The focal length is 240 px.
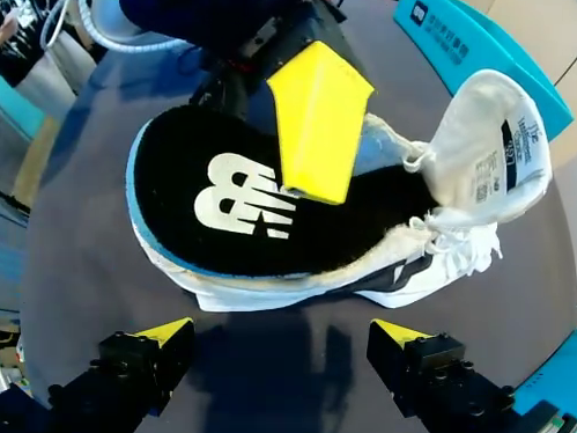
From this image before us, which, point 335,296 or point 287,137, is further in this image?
point 335,296

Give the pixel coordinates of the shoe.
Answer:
(439, 240)

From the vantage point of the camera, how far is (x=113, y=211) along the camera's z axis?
0.201 metres

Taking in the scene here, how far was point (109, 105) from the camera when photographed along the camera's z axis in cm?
25.4

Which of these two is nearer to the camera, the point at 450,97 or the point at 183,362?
the point at 183,362

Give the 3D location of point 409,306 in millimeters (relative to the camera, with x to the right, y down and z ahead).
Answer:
(110, 79, 189)

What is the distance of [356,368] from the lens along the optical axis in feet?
0.551

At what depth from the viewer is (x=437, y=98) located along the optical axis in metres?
0.296

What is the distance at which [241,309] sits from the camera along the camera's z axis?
0.176m

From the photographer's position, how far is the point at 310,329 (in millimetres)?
178

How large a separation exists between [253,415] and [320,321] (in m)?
0.100

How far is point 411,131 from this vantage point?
10.27 inches

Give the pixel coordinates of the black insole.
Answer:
(232, 199)

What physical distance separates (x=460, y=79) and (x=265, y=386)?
47.9 centimetres

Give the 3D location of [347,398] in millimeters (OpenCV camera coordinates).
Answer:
(51, 151, 158)

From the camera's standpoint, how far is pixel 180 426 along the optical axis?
136 millimetres

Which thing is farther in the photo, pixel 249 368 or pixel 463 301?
pixel 463 301

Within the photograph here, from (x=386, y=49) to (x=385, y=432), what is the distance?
1.772ft

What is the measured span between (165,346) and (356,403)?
6.85 inches
